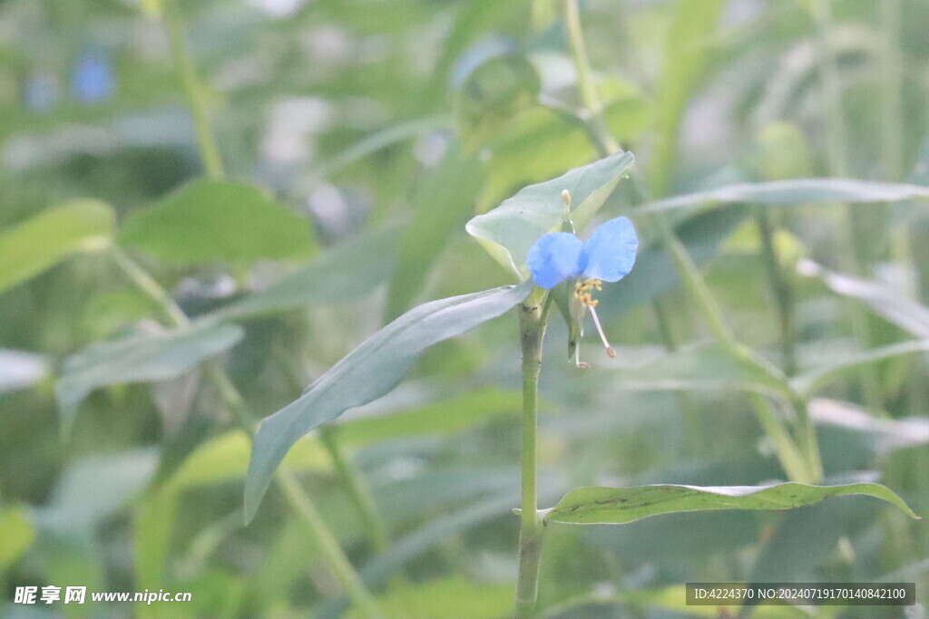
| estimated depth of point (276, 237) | 0.36 m |
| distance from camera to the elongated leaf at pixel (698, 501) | 0.24 m |
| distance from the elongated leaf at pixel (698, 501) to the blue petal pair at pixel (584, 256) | 0.05 m |
